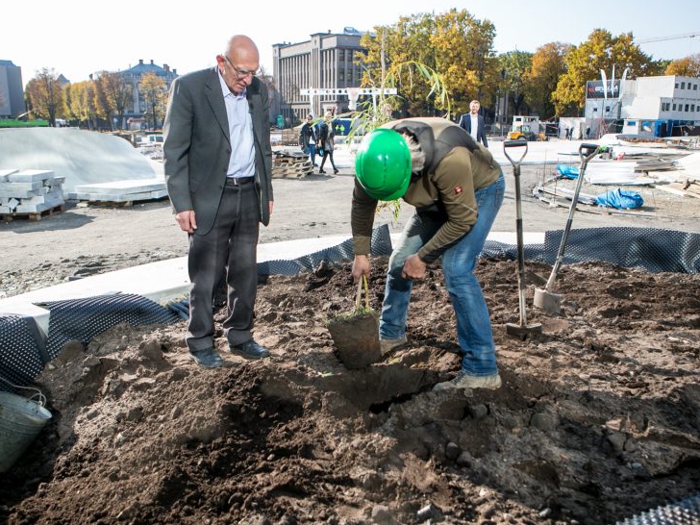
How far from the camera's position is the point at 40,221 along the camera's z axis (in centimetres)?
975

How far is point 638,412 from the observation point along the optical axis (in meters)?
2.76

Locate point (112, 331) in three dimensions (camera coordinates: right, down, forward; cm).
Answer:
(-156, 45, 375)

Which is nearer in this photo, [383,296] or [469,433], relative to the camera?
[469,433]

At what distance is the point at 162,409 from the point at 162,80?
74.2 meters

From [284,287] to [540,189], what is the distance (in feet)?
29.2

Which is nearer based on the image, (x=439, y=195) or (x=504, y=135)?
(x=439, y=195)

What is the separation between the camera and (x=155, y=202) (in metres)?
11.7

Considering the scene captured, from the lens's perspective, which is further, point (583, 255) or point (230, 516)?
point (583, 255)

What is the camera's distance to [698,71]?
7127cm

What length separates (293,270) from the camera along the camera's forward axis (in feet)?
17.1

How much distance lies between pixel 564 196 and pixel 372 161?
987 centimetres

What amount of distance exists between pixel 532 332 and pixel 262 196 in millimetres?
1944

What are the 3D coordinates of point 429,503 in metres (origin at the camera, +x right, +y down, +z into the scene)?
(0.30, 0.92, 2.13)

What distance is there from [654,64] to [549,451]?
215 feet

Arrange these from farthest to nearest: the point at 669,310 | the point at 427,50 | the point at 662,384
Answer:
the point at 427,50, the point at 669,310, the point at 662,384

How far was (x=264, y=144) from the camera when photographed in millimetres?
3471

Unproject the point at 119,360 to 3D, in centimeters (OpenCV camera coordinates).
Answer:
(-134, 57, 332)

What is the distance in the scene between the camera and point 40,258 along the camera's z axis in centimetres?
690

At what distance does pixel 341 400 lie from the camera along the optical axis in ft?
9.20

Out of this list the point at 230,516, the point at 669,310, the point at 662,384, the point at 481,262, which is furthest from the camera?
the point at 481,262

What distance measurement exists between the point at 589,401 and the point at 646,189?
41.1ft

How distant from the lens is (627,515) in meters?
2.03
